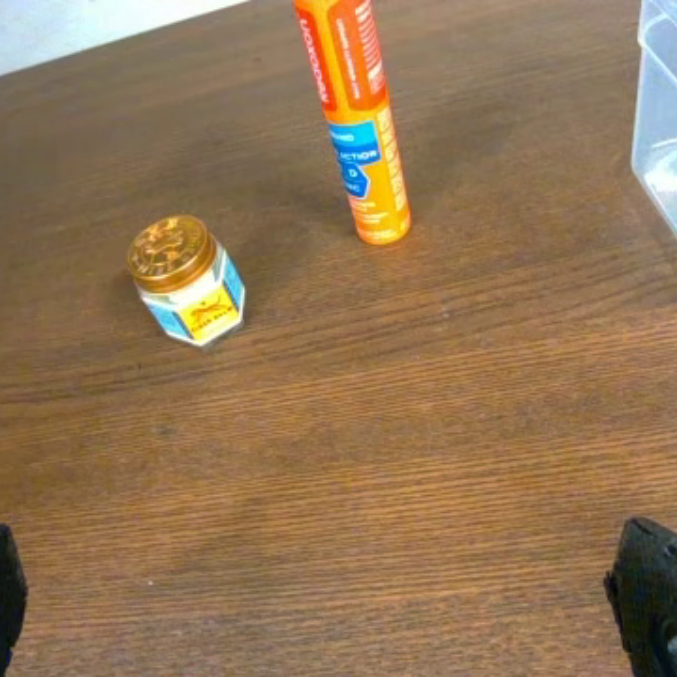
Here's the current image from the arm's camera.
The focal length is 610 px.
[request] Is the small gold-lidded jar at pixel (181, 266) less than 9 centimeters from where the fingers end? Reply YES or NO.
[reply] NO.
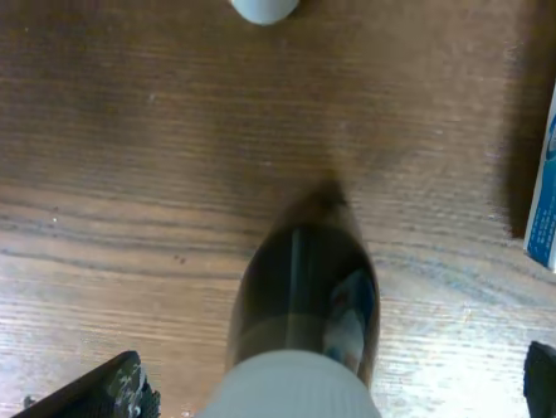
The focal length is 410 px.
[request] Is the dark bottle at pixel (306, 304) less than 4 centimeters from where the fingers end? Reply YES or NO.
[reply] YES.
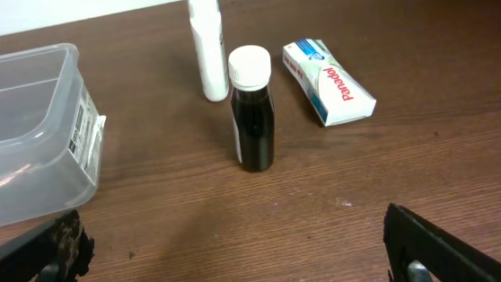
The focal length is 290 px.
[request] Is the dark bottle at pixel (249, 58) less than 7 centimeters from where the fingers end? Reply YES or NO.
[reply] NO.
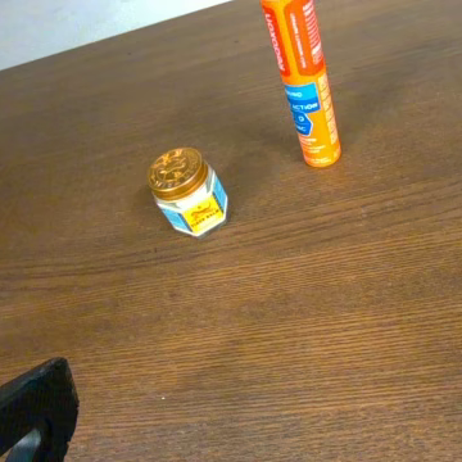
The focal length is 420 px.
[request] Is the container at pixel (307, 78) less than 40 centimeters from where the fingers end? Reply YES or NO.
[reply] YES.
